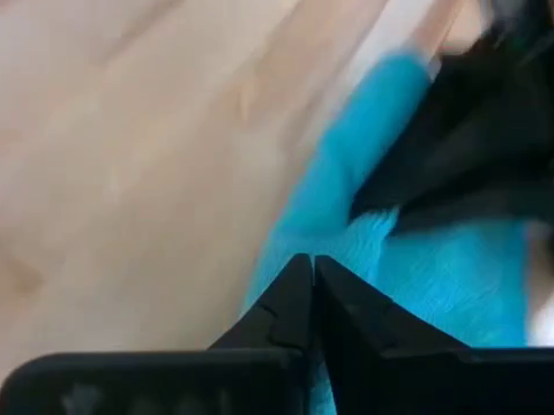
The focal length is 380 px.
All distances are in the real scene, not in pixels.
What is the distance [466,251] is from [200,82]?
14.5 centimetres

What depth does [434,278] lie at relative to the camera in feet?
0.520

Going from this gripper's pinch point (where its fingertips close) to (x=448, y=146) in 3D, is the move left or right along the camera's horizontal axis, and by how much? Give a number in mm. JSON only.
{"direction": "right", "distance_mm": 55}

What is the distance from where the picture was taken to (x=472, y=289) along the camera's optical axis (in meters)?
0.161

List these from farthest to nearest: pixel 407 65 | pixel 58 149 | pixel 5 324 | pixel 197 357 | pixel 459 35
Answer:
pixel 459 35 > pixel 407 65 > pixel 58 149 > pixel 5 324 > pixel 197 357

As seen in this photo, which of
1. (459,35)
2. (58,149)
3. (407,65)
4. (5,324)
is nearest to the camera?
(5,324)

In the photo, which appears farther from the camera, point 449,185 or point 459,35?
point 459,35

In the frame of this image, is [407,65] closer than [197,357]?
No

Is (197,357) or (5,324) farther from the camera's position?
(5,324)

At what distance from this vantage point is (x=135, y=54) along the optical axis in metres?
0.166

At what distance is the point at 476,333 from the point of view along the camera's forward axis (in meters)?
0.153

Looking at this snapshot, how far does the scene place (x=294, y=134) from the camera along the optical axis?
17.4 cm

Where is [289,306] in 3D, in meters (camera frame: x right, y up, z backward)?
(0.002, -0.019, -0.073)

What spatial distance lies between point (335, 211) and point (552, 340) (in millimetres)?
122

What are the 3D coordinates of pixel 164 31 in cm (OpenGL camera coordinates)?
(-5.3, 8.3, -17.6)

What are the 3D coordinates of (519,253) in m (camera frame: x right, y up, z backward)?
(0.119, -0.022, -0.178)

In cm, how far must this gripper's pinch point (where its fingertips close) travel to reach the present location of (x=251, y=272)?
4.1

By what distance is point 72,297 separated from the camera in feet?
0.400

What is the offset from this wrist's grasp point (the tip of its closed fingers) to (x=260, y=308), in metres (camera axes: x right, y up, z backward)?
(-0.016, -0.001, 0.037)

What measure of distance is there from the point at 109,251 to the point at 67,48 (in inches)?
3.60

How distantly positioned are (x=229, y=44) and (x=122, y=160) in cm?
8.2

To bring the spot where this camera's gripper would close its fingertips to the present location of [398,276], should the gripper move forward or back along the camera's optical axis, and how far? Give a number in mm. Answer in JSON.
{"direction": "forward", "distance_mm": 46}

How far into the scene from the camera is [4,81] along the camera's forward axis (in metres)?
0.144

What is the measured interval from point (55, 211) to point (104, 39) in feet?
0.270

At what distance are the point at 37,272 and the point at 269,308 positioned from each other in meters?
0.091

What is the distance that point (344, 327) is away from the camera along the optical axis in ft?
0.243

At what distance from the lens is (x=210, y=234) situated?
0.144 m
